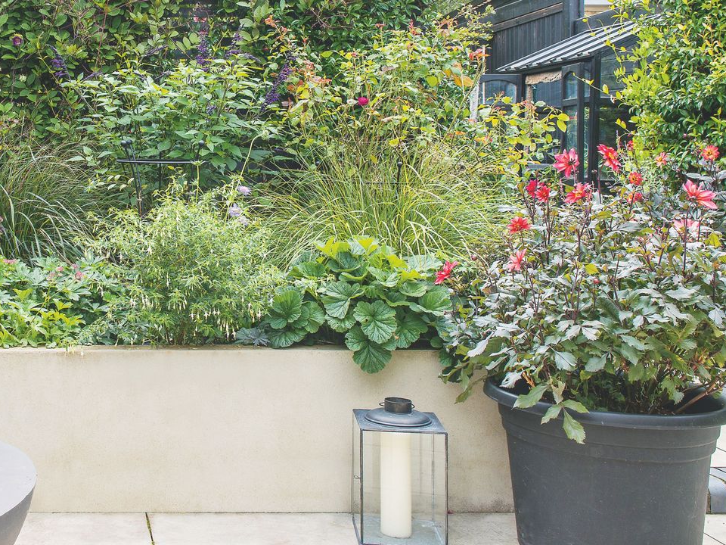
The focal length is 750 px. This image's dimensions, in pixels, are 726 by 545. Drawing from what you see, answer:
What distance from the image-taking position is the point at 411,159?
386cm

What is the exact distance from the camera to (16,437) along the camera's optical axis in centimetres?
264

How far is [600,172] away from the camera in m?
7.55

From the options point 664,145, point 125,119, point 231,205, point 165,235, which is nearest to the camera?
point 165,235

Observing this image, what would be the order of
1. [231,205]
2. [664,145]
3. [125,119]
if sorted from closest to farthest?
1. [231,205]
2. [125,119]
3. [664,145]

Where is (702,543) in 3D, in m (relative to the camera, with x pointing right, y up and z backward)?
(1.08, -0.86, -2.37)

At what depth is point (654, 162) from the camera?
15.2ft

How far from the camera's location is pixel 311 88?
390cm

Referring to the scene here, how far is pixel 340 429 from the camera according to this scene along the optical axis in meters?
2.74

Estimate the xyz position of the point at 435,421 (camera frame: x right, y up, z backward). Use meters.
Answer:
(0.24, -0.48, -2.43)

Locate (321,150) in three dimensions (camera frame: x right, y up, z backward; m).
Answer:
(-0.23, 0.66, -4.05)

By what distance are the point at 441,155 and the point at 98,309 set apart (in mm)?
1745

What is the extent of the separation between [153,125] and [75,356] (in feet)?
5.64

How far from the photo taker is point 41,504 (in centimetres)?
267

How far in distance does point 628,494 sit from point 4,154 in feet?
12.1

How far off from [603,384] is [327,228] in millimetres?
1355

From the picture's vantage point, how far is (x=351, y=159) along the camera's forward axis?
3.75 m

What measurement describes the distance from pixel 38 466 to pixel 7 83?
299cm

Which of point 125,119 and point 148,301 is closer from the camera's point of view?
point 148,301

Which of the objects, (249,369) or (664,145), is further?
(664,145)

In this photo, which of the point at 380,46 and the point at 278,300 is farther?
the point at 380,46

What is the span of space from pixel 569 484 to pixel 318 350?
3.28 ft

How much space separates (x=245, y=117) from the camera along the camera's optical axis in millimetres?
4348
